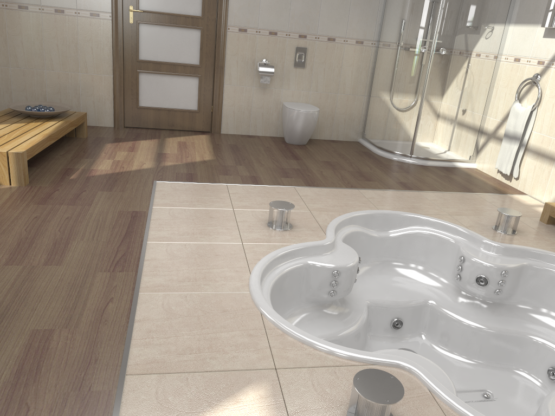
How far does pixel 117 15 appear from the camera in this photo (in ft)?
14.6

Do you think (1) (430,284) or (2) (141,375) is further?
(1) (430,284)

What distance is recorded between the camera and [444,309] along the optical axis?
291 centimetres

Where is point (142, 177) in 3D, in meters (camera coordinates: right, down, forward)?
(-0.96, -0.22, 3.42)

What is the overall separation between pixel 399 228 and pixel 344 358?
166cm

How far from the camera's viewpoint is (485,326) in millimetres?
2772

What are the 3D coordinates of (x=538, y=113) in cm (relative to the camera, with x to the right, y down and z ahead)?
(212, -77, 391)

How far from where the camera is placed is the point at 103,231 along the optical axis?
8.27 feet

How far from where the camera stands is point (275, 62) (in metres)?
4.88

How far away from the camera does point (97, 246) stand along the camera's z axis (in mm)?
2357

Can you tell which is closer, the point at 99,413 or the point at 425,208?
the point at 99,413

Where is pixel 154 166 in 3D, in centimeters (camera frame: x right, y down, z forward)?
(-94, -32, 370)

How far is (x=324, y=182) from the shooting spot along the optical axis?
12.3 feet

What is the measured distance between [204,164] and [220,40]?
153 centimetres

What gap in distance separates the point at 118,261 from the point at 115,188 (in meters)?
1.05

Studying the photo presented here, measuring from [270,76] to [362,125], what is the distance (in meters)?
1.15

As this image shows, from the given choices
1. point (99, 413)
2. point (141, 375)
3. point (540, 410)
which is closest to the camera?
point (99, 413)

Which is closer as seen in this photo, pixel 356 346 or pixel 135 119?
pixel 356 346

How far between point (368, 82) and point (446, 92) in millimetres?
970

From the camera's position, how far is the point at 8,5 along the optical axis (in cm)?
428

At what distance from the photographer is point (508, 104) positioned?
4273 millimetres

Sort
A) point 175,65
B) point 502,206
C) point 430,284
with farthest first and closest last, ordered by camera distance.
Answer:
point 175,65 > point 502,206 > point 430,284

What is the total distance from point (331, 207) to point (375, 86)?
7.47ft
